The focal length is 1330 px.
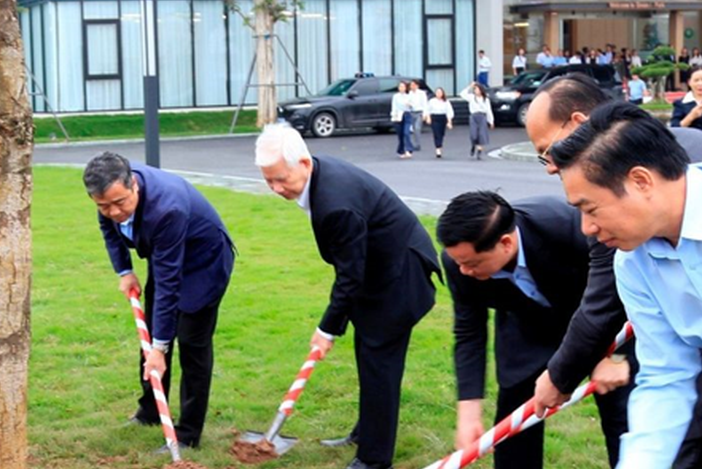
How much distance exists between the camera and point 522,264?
515 cm

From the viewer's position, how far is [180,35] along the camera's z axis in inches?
1533

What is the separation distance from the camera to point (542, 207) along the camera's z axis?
5297mm

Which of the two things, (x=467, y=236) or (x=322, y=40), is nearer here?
(x=467, y=236)

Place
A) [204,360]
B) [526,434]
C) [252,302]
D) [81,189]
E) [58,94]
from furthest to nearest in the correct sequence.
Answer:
[58,94]
[81,189]
[252,302]
[204,360]
[526,434]

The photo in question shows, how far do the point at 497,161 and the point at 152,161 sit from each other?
361 inches

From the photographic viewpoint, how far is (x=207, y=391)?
6.87 m

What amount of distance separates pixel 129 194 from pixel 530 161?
17.4 meters

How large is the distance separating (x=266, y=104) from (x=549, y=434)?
28210mm

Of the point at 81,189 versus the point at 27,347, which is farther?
the point at 81,189

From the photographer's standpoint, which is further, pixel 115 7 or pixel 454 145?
pixel 115 7

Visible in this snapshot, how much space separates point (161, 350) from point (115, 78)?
107 feet

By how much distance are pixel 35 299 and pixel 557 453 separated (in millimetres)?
5336

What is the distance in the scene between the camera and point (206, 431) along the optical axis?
23.6 feet

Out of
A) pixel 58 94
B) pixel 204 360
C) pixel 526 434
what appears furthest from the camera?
pixel 58 94

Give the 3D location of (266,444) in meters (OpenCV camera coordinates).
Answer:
(-0.43, 1.07, 6.74)

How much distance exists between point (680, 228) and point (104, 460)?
13.5 ft

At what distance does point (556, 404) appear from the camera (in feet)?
15.3

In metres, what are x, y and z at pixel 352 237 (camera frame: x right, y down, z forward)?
(0.00, 0.02, 6.23)

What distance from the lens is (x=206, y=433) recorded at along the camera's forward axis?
7152 mm

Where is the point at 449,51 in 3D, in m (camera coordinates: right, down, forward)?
(3.01, -5.69, 42.60)

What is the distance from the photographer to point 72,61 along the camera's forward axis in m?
37.5

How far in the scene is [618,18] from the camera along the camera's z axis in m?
48.5
